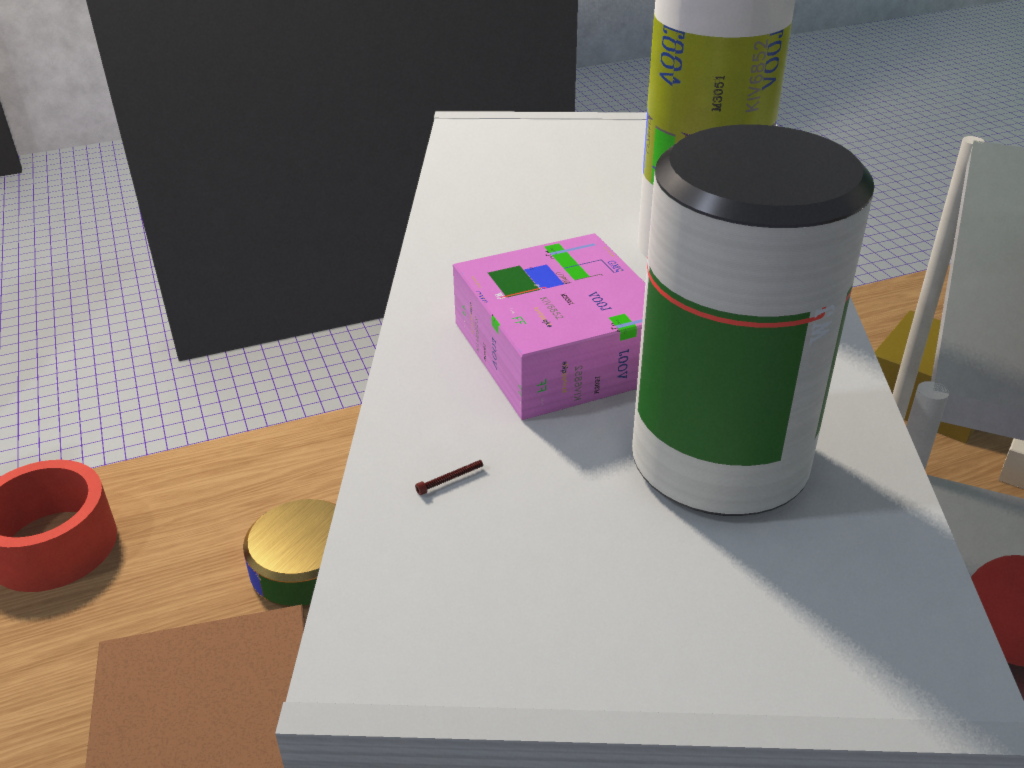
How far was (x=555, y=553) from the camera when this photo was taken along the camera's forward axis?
345 mm

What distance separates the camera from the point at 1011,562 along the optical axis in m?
0.664

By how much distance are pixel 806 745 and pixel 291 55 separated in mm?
1753

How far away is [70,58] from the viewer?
2826 millimetres

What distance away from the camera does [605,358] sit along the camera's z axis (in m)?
0.401

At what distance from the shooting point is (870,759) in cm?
28.6

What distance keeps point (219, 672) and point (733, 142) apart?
0.471 meters

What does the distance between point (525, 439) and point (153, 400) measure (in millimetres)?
1746

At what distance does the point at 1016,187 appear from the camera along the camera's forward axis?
2.006ft

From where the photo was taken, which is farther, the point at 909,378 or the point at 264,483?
the point at 264,483

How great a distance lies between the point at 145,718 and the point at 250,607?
0.491 ft

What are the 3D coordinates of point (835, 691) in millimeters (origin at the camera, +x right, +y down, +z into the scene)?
(96, 91, 300)

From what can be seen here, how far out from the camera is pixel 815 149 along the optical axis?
0.315m

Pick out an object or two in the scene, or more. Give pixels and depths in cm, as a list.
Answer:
- box [553, 322]: 40.1 cm

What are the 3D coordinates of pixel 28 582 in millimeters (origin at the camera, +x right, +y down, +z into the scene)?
(-359, 148, 750)

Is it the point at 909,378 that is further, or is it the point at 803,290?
the point at 909,378

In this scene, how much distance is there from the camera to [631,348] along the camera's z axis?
403 millimetres

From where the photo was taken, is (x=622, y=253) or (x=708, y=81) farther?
(x=622, y=253)
